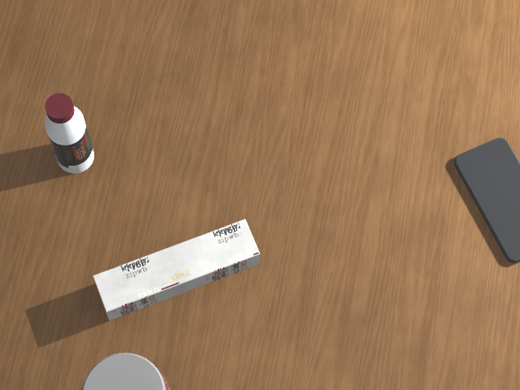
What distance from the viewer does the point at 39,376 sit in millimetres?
1394

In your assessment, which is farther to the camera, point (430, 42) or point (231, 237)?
point (430, 42)

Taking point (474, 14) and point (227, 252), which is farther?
point (474, 14)

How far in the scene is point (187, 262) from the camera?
1.404 metres

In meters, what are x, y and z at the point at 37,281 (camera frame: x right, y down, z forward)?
(-0.250, 0.097, 1.433)

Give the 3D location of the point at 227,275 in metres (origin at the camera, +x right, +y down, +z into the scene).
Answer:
(-0.037, 0.090, 1.431)

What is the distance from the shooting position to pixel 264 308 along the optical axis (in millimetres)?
1424

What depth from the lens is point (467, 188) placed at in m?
1.475

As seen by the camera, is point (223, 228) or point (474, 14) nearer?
point (223, 228)

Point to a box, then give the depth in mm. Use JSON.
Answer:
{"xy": [177, 269], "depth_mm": 1401}

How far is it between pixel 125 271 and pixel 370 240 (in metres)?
0.280

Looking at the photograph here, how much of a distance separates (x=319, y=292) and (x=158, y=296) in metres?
0.180

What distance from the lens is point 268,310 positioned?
1.423 m

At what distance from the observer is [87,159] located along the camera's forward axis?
1463 mm

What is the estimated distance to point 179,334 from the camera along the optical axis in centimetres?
141.2

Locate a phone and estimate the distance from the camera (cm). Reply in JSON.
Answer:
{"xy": [495, 191], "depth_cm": 146.7}

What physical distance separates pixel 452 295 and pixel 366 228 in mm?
124

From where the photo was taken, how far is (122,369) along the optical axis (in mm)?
1252

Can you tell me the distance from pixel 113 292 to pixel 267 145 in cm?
25.9
